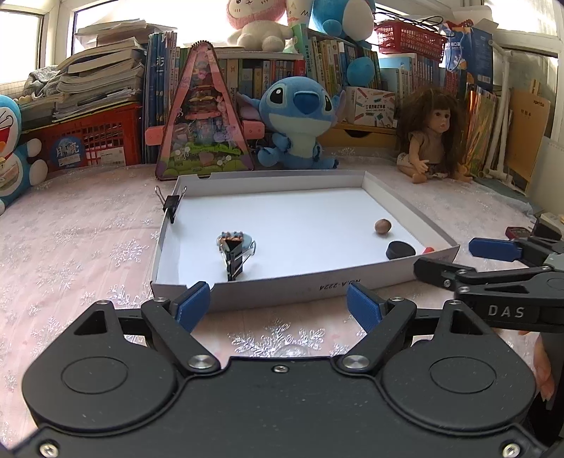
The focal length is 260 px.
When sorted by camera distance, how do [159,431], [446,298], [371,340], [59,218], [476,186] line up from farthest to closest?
[476,186], [59,218], [446,298], [371,340], [159,431]

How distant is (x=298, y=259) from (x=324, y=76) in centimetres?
52.3

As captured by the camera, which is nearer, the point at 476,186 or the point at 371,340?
the point at 371,340

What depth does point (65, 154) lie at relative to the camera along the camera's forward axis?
17.29 inches

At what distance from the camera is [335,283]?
0.678 ft

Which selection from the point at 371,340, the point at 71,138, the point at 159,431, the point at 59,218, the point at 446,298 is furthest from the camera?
the point at 71,138

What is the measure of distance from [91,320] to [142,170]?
464 mm

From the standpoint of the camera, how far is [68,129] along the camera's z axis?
1.351ft

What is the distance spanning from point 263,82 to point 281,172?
0.940 feet

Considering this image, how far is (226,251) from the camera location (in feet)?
0.708

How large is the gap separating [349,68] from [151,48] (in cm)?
45.9

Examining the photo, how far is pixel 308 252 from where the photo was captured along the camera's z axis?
10.86 inches

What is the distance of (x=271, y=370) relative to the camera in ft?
0.188

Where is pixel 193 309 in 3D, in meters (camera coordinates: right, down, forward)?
(-0.039, 0.039, 0.110)

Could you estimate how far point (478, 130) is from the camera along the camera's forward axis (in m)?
0.608

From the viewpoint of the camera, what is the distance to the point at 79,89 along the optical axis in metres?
0.372

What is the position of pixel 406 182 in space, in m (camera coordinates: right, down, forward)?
(0.266, -0.084, 0.508)

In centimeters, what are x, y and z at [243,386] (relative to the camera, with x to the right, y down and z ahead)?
(-0.9, 3.8, 5.2)

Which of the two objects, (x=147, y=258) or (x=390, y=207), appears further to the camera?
(x=390, y=207)

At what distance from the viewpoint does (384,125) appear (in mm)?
607

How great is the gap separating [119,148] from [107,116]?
0.076m

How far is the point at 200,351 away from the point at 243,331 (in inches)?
5.04

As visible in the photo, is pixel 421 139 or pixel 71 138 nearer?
pixel 71 138
